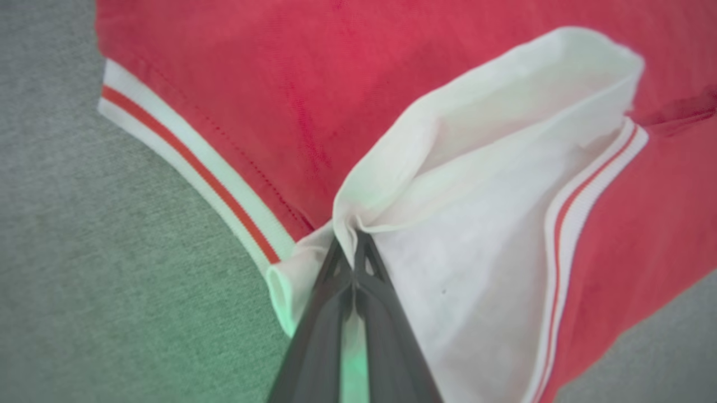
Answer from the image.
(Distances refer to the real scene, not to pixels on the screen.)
Pixel (567, 26) lies at a distance from pixel (127, 136) of about 20.8 centimeters.
Between pixel (69, 320) and pixel (567, 26), the one that comes first in depth is pixel (69, 320).
Of pixel (617, 259) and pixel (66, 235), the one nearer the lens is pixel (66, 235).
Taking depth into account, pixel (166, 301) and pixel (617, 259) are 21.3 centimeters apart.
Pixel (166, 301) has a depth from the camera of 11.2 centimeters.
The distance from the camera to pixel (127, 136) is 11.0 centimeters.
Pixel (396, 52) appears at a camera distance of 11.9 centimeters.
